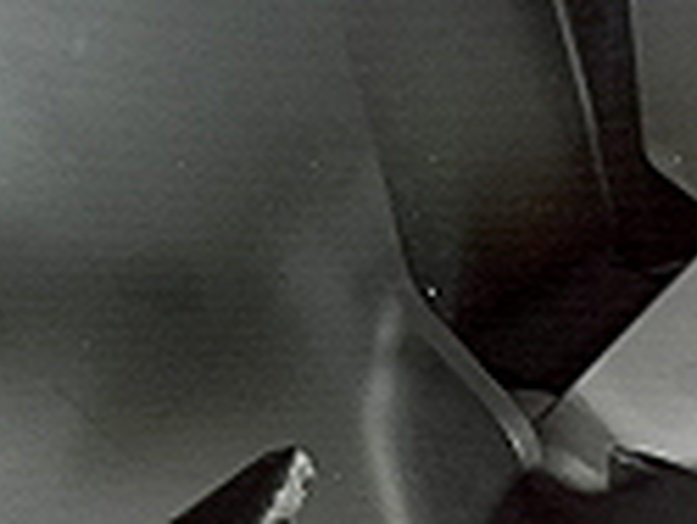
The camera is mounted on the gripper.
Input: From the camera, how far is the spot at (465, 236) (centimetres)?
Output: Its depth is about 25.6cm.
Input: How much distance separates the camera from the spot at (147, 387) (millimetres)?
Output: Depth: 143mm.
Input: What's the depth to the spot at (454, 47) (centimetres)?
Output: About 24.8cm from the camera.
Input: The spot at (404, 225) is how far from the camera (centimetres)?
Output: About 23.2cm from the camera.
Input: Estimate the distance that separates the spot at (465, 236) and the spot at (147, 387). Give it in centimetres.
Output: approx 17.0cm
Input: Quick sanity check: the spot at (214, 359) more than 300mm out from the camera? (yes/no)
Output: No
